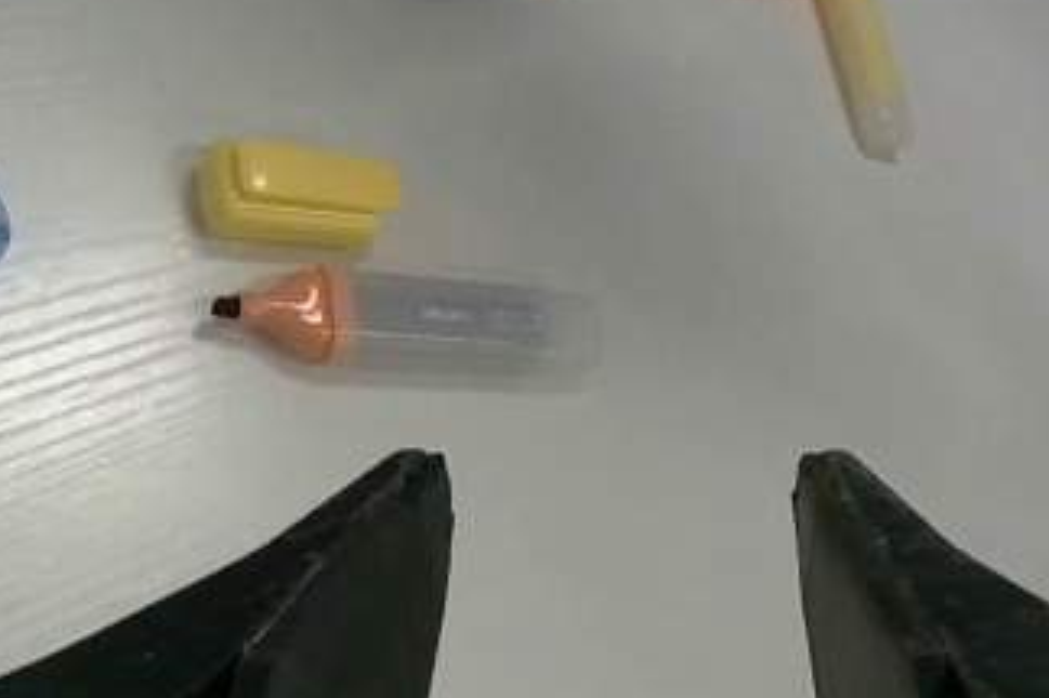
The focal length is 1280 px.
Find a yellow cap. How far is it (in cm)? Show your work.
Location: (297, 196)
Edges: (189, 187), (397, 205)
Apparent size = √((397 − 189)² + (205 − 187)²) = 209 px
True size ≈ 4.7 cm
Depth = focal length × true size / apparent size = 1280 × 4.7 / 209 = 28.8 cm
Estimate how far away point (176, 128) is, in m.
0.298
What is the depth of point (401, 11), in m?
0.359
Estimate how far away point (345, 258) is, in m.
0.312
